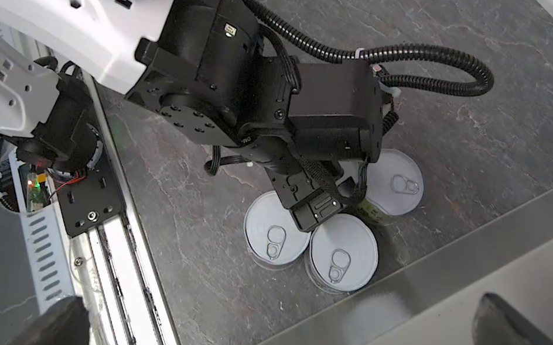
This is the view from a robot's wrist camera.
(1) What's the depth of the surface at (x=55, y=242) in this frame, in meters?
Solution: 0.506
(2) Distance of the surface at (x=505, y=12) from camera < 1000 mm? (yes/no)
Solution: yes
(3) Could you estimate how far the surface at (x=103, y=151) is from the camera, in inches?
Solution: 20.9
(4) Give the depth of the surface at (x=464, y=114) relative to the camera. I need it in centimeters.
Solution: 56.3
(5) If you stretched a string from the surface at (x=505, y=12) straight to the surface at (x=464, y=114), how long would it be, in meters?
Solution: 0.206
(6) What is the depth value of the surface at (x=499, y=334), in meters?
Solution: 0.092
